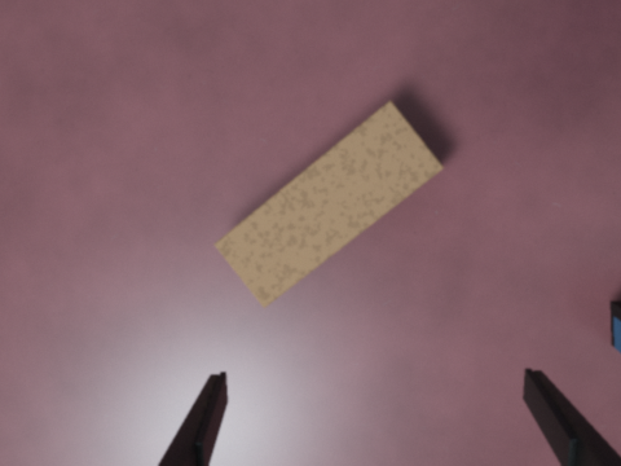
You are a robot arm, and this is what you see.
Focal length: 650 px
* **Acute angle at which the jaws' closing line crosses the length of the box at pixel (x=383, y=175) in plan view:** 38°
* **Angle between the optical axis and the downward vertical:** 10°
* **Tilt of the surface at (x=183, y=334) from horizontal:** 0°
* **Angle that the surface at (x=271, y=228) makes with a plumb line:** 90°
